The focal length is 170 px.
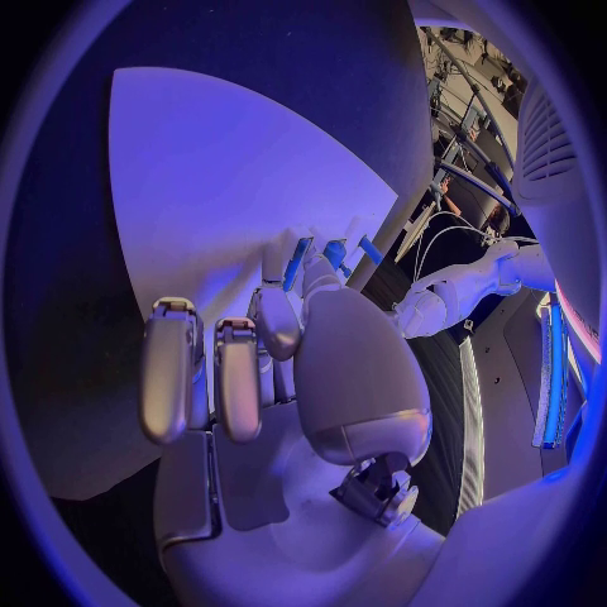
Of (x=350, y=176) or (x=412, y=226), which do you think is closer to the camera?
(x=350, y=176)

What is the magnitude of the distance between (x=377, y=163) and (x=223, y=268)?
0.19 meters

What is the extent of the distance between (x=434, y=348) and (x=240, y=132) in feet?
7.58

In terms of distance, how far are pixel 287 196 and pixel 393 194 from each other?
0.26 meters

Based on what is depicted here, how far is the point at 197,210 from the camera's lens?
73mm

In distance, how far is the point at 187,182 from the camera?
6.1 centimetres

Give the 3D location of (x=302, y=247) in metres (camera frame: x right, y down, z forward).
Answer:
(0.003, -0.037, 0.138)

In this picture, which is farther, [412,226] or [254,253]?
[412,226]

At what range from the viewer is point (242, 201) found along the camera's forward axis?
8.9 centimetres

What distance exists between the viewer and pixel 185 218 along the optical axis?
0.07m

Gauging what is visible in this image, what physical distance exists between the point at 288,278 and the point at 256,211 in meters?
0.06

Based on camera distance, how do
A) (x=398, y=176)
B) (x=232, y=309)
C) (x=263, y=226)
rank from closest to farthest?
(x=263, y=226) < (x=232, y=309) < (x=398, y=176)

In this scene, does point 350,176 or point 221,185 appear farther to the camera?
point 350,176

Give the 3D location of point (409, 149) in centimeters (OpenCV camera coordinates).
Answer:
(17.6, -19.6, 19.7)

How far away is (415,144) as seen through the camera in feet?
0.66

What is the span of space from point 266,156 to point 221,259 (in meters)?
0.06

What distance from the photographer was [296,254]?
14.1 centimetres

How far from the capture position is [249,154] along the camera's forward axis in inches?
2.92

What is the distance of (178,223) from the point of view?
0.225ft

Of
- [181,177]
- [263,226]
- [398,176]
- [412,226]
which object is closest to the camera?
[181,177]

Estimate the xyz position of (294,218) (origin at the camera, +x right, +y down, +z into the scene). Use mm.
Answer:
(-4, -54, 130)

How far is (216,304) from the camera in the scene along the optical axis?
4.94 inches

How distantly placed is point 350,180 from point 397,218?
1.132ft
